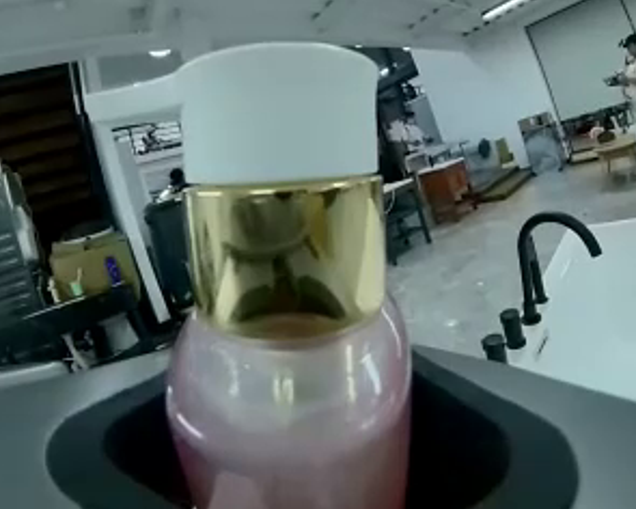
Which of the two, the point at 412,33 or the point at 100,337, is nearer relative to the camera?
the point at 100,337

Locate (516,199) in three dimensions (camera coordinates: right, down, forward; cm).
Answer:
(269.9, -67.1, 401.8)

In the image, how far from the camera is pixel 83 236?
2.663m

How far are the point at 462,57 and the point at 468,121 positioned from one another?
110.1cm

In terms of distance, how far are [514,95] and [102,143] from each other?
5.604 m

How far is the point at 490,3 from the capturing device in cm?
359.0

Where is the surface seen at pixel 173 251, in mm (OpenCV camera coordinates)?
(-1196, -3, 2599)

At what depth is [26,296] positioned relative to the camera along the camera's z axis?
201.2 cm

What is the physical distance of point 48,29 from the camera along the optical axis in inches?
67.62

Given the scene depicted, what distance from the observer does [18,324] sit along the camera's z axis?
1.420 metres

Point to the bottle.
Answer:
(287,449)

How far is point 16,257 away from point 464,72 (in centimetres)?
615.0

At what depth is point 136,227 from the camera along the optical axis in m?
2.387

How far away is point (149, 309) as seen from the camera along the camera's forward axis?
2.497 metres

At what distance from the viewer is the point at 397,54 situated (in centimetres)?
462.4

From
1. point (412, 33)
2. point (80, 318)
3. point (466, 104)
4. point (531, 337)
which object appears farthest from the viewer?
point (466, 104)

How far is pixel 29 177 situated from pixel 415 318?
3.904 m
